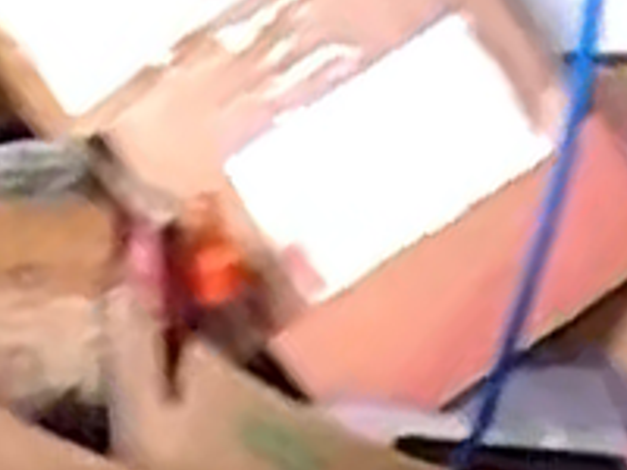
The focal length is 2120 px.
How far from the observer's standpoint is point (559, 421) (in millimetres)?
917

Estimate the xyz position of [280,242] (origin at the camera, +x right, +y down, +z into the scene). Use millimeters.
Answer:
(-15, 4, 960)

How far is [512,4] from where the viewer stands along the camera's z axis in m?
0.947

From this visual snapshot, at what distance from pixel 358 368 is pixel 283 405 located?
0.045 metres

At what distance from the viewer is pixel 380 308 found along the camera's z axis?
93.5 cm

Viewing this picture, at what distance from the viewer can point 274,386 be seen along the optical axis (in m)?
0.901

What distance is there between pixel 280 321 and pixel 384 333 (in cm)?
5.5

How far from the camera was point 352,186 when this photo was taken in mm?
959

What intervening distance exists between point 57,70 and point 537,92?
0.729 feet

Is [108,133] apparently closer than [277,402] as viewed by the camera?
No

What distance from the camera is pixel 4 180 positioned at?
970 mm

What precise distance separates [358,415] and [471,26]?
0.183 m

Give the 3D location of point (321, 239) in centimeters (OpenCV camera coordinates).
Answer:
(0.4, 0.2, 96.1)

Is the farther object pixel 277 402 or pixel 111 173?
pixel 111 173

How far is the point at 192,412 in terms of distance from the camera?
0.893 metres

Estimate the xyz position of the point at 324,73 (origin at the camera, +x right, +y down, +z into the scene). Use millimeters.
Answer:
(5, -74, 965)

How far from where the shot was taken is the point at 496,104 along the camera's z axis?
3.108 feet

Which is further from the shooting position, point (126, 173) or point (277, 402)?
point (126, 173)

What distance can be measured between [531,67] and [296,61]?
0.108 metres

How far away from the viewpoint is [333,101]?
964 millimetres

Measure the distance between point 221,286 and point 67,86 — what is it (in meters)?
0.133
